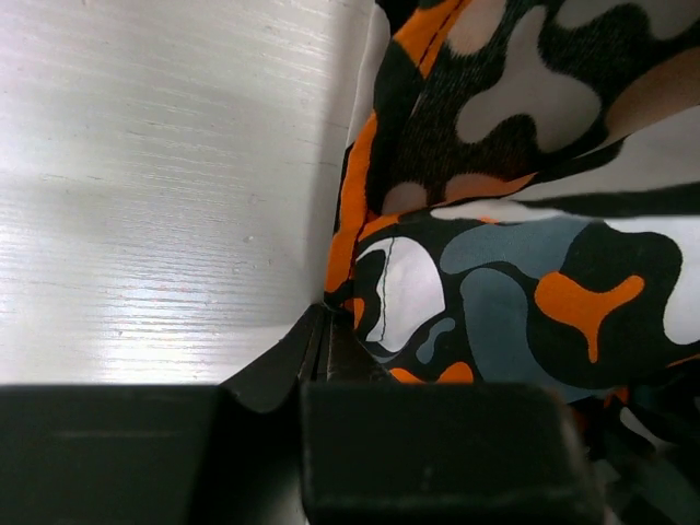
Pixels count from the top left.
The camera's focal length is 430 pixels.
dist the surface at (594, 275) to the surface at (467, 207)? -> 3.8 cm
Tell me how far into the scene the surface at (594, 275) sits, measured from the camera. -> 10.8 cm
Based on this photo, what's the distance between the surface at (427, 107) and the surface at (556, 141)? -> 3.1 cm
